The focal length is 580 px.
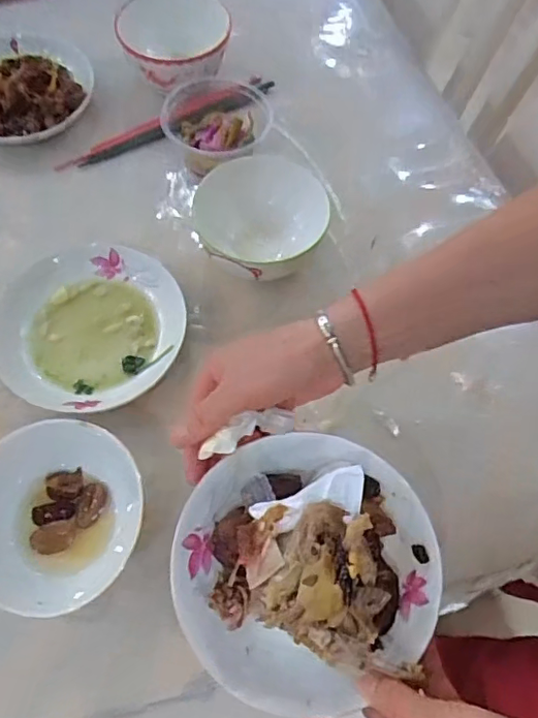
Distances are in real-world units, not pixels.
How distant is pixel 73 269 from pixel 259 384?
277mm

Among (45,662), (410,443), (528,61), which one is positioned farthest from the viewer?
(528,61)

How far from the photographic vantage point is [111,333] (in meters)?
0.528

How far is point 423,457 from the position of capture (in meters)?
0.492

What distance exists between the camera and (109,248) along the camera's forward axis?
55.0 cm

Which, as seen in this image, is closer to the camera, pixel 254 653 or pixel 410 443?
pixel 254 653

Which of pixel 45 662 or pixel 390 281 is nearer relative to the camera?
pixel 390 281

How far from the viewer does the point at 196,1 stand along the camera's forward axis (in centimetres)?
66.1

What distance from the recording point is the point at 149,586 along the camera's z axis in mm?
451

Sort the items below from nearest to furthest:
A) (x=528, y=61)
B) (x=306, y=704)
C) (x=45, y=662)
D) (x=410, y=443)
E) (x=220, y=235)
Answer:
(x=306, y=704) → (x=45, y=662) → (x=410, y=443) → (x=220, y=235) → (x=528, y=61)

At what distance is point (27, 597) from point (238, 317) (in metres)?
0.291

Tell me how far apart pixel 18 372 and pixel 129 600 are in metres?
0.213

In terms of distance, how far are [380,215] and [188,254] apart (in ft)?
0.666

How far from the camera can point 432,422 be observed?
20.19 inches

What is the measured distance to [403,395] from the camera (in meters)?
0.525

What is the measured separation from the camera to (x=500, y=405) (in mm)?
522

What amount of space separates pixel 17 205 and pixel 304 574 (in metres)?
0.474

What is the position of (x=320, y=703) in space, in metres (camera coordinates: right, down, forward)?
(0.031, 0.211, 0.350)

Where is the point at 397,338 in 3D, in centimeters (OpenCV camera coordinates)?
(8.0, -1.3, 36.5)

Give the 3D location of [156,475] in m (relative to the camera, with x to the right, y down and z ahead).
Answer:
(-0.094, 0.098, 0.479)

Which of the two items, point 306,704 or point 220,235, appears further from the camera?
point 220,235

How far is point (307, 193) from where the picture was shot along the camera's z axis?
0.546m

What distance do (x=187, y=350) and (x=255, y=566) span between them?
0.241 meters
